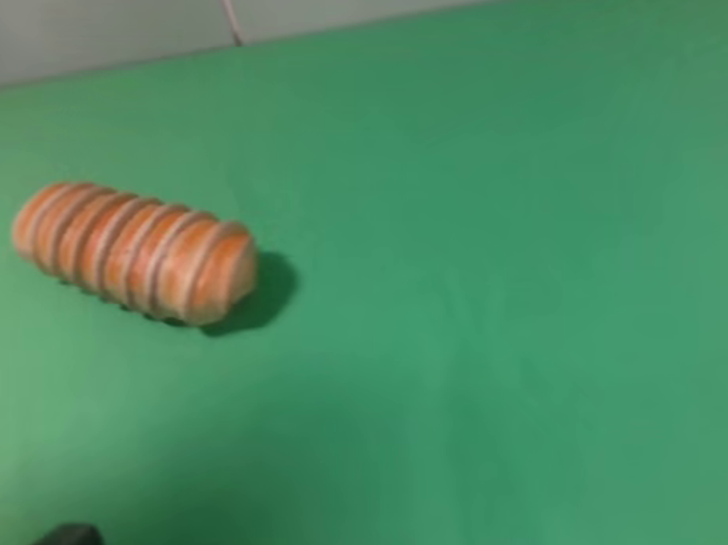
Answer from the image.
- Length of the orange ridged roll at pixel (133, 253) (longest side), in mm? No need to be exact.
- 139 millimeters
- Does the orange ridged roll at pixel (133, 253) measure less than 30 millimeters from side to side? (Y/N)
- N
